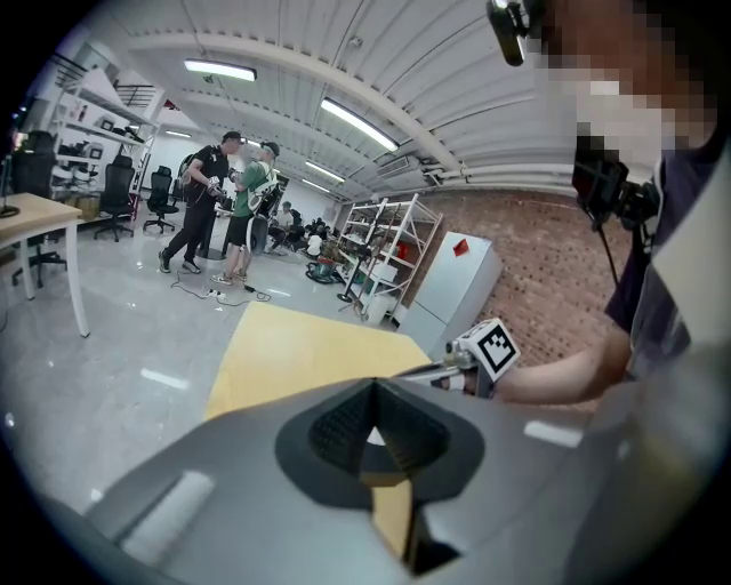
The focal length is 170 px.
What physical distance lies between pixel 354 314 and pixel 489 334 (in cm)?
236.5

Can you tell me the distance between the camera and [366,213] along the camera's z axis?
4.31 metres

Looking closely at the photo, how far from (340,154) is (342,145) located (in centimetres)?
62.3

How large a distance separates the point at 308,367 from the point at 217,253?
305.4 centimetres

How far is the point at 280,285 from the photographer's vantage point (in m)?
2.33

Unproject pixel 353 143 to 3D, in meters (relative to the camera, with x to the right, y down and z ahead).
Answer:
(-0.353, -3.069, 2.888)

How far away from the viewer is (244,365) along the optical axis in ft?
0.84

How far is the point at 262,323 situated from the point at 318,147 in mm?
4985

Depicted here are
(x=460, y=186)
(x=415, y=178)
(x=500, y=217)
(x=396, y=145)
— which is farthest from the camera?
(x=415, y=178)

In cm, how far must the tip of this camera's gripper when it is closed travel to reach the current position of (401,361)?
44.0

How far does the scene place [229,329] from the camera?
3.722 feet

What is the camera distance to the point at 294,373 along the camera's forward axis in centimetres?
29.9

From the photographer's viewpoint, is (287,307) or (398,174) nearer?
(287,307)

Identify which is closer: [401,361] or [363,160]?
[401,361]

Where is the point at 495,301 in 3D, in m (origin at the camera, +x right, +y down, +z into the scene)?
(1.362, 0.091, 1.658)

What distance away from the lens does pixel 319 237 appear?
15.442ft

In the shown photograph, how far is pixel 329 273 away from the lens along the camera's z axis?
347.0 centimetres

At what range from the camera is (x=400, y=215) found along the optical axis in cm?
306.7

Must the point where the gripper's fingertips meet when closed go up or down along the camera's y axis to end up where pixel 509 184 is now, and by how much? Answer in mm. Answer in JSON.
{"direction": "up", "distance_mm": 1337}

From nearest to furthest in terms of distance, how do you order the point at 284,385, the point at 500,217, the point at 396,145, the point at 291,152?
the point at 284,385, the point at 500,217, the point at 396,145, the point at 291,152

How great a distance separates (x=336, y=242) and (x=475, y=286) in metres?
4.05

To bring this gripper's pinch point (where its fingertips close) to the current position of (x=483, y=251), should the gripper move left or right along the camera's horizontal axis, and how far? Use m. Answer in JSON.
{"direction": "right", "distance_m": 0.973}

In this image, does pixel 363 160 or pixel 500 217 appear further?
pixel 363 160

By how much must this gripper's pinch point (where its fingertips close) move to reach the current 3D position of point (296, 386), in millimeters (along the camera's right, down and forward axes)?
(-141, 116, 165)

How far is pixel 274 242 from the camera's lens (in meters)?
3.48

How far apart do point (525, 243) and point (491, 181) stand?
92.9 centimetres

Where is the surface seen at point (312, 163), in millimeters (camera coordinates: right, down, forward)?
(-1615, -3577, 4010)
